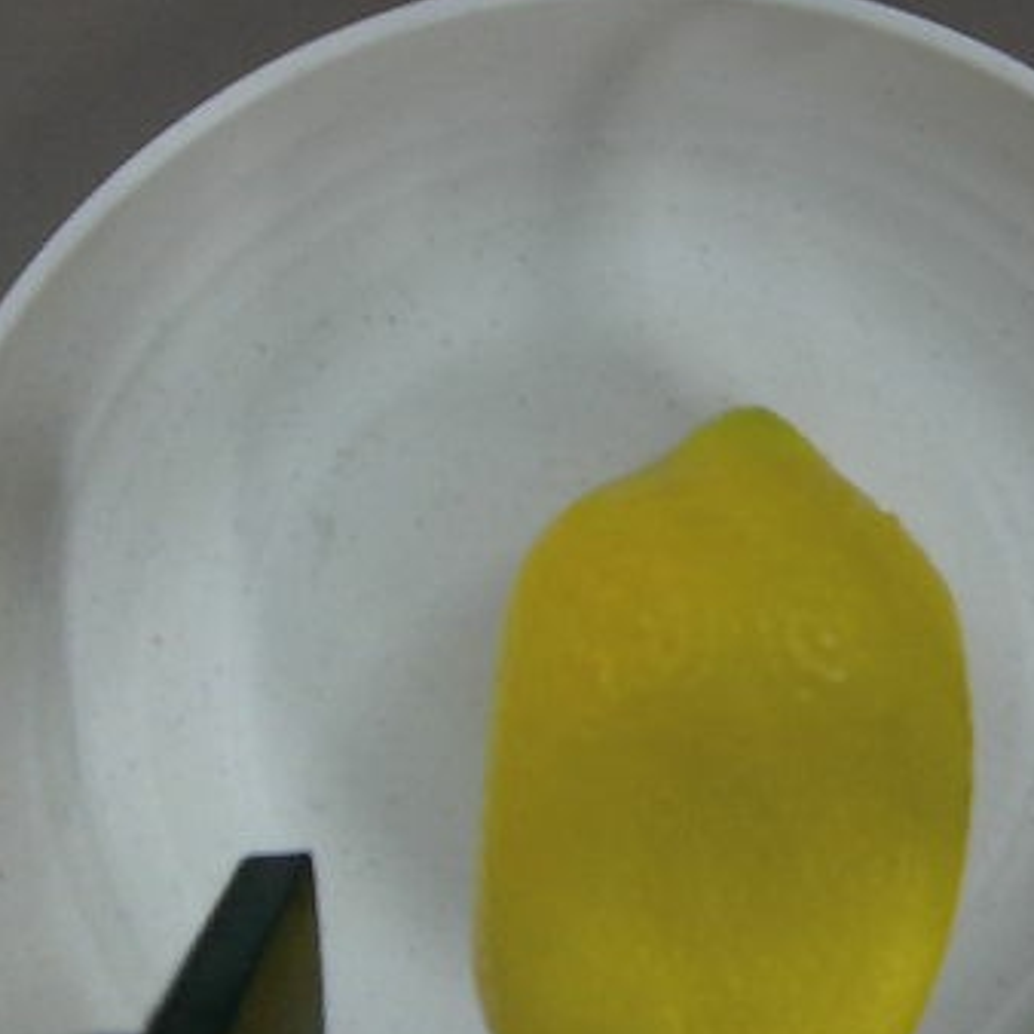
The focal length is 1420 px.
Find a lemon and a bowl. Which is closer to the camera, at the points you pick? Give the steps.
Lemon: at (729, 760), depth ≈ 14.6 cm
Bowl: at (451, 264), depth ≈ 19.6 cm
Comparison: 14.6 < 19.6
Closer to the camera: lemon
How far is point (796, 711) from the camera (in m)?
0.145
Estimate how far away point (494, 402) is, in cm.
20.0
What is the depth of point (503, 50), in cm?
17.9
